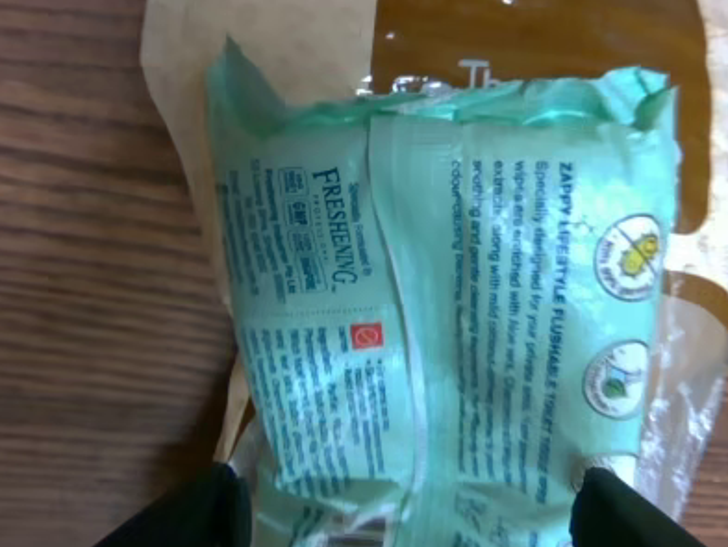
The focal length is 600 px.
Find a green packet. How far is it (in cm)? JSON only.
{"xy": [447, 219], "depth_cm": 8.6}
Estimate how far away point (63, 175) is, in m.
0.134
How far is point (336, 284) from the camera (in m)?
0.096
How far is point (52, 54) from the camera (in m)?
0.127
